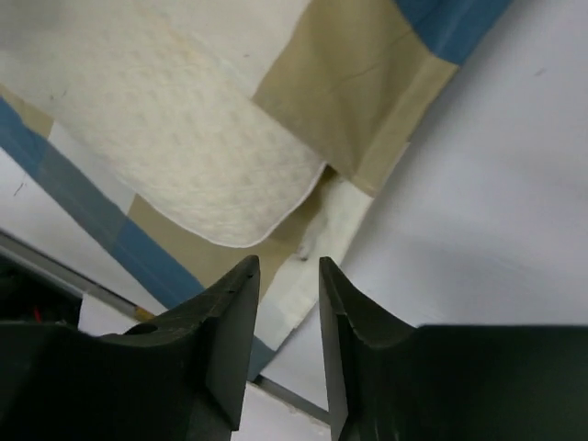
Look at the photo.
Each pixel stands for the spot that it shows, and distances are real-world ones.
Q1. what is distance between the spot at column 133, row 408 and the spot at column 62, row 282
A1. The distance is about 0.475 m.

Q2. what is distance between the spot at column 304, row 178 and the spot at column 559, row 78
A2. The distance is about 0.190 m.

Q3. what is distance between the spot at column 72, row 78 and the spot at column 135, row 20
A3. The distance is about 0.076 m.

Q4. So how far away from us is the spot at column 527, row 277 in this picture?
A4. About 0.276 m from the camera.

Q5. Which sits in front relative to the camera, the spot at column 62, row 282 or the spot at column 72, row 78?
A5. The spot at column 72, row 78 is nearer.

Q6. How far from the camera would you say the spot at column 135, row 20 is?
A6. Depth: 0.260 m.

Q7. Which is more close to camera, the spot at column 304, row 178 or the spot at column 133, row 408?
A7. The spot at column 133, row 408 is nearer.

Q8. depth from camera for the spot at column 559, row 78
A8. It's about 0.248 m away.

